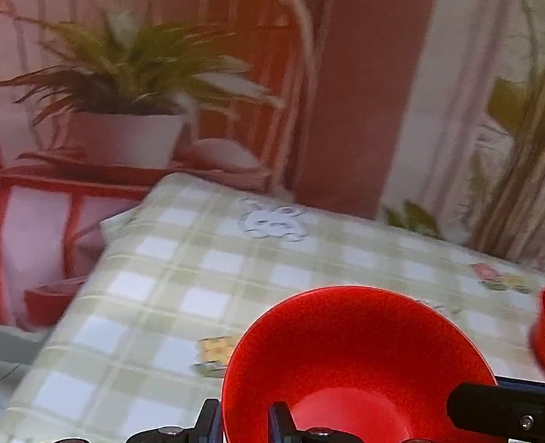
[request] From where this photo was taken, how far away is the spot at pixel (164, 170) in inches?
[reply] 22.9 inches
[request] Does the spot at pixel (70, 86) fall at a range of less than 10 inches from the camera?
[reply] No
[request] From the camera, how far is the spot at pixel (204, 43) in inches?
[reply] 18.5 inches
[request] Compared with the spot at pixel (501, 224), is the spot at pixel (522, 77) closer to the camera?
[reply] Yes
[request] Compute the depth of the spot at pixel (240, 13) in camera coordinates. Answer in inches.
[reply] 17.6 inches
